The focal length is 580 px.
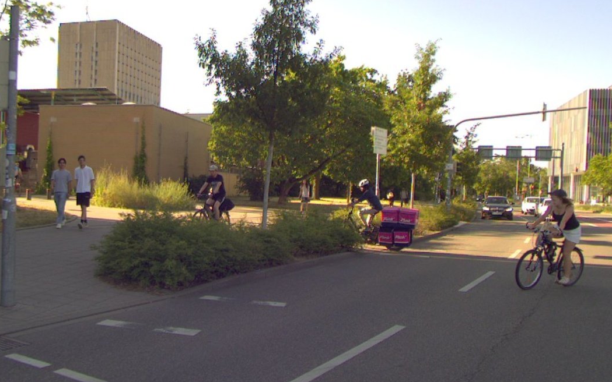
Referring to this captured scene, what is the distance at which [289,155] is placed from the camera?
98.3ft

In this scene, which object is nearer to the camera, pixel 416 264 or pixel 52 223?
pixel 416 264

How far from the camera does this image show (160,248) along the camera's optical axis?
8.43 m

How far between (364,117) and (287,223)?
60.9ft

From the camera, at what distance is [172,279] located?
822 cm

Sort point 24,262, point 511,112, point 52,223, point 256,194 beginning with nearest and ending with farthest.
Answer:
1. point 24,262
2. point 52,223
3. point 511,112
4. point 256,194

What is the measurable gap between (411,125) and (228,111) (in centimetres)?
1110

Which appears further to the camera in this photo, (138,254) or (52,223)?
(52,223)

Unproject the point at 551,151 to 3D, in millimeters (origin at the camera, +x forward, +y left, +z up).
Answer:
(76004, -29249, 4575)

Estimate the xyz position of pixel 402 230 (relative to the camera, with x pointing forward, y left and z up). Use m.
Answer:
(15.55, -2.44, -0.99)

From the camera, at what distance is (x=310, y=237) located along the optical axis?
12412mm

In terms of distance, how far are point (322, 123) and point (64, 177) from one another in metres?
23.7

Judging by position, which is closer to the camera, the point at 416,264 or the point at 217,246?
the point at 217,246

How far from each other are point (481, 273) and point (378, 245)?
206 inches

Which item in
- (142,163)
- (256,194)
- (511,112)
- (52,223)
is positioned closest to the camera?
(52,223)

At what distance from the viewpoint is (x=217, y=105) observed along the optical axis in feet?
40.8

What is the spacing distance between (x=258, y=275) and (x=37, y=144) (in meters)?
31.6

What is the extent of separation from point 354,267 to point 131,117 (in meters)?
27.1

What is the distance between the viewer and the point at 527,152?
250 ft

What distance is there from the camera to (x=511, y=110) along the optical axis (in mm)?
30826

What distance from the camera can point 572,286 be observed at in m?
10.1

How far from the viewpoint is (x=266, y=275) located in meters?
10.0

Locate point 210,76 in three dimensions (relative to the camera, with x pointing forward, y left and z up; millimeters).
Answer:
(11689, 1949, 2261)
